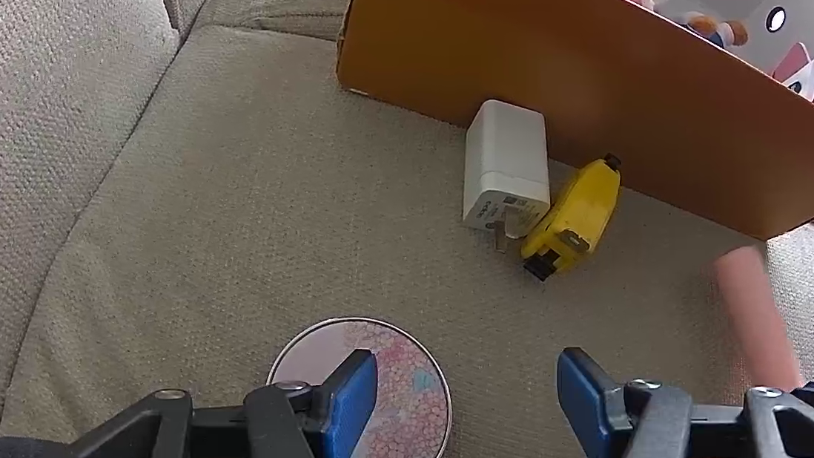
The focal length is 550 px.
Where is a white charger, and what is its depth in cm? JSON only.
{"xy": [505, 174], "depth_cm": 24.0}
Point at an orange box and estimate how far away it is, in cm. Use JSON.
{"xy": [457, 19], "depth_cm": 21.9}
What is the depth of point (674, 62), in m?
0.214
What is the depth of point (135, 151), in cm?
22.6
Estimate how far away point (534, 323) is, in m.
0.243
